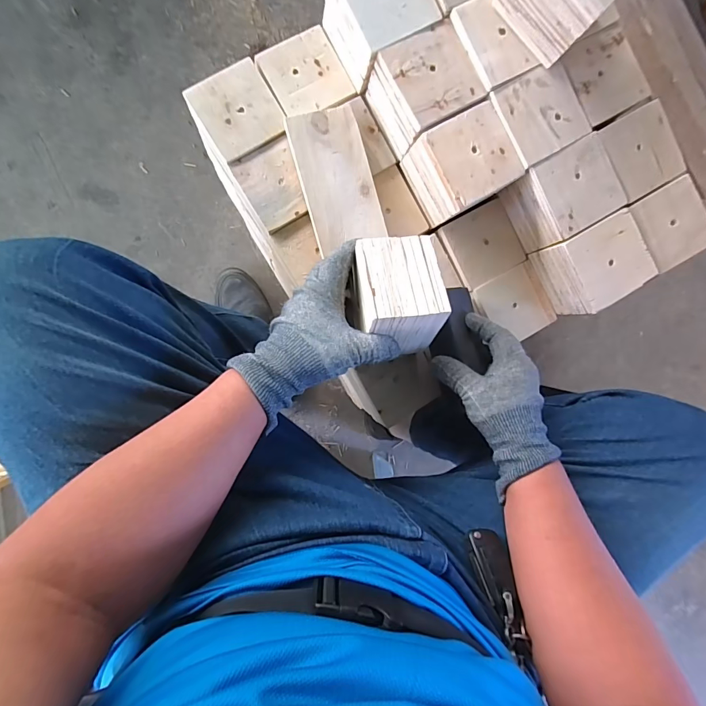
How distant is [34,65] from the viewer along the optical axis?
2.361 ft

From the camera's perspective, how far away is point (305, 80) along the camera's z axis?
1.550 ft

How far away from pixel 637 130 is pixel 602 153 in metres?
0.053

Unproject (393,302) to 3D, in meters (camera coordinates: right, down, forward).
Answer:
(0.037, -0.047, 0.360)

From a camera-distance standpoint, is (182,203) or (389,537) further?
(182,203)

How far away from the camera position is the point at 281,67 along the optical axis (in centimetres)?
46.9

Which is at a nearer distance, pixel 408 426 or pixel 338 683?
pixel 338 683

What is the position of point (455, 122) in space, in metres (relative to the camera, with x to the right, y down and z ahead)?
(0.111, -0.251, 0.424)

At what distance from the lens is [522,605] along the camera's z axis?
1.173 ft

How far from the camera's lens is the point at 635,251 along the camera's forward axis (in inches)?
18.11

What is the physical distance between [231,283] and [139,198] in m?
0.252

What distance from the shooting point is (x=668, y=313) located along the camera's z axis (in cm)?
89.1

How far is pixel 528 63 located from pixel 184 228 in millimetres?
617

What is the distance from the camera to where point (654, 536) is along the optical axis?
1.282 ft

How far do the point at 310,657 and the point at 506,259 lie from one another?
0.483 meters

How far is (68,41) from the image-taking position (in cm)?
72.4

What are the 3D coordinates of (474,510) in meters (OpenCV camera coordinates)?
(0.130, 0.169, 0.421)

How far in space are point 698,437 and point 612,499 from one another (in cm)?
11.9

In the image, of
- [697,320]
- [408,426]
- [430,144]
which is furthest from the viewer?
[697,320]

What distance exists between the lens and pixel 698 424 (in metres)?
0.433

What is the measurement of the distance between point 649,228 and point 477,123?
9.48 inches

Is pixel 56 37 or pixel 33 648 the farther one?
pixel 56 37

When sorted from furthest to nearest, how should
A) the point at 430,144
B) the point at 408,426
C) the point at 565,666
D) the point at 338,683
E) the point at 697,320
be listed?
1. the point at 697,320
2. the point at 408,426
3. the point at 430,144
4. the point at 565,666
5. the point at 338,683
